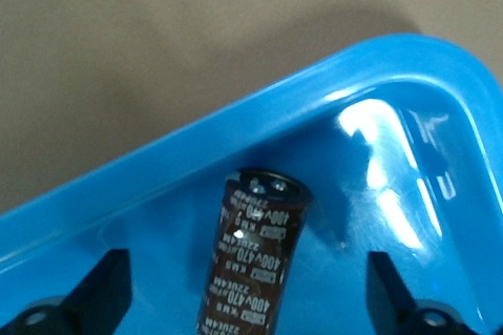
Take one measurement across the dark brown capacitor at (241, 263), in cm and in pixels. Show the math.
Real size ≈ 2.5 cm
Edge pixels: (213, 256), (286, 275)
Size in the image = √((286 - 213)² + (275 - 256)²) = 75 px
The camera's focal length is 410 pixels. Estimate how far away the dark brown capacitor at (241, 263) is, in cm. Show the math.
Depth = focal length · real size / size in the image = 410 · 2.5 / 75 = 13.7 cm
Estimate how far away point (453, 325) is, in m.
0.102
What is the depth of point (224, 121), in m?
0.117
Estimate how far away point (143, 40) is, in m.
0.140
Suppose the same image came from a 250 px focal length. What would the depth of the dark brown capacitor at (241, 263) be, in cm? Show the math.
Depth = focal length · real size / size in the image = 250 · 2.5 / 75 = 8.3 cm
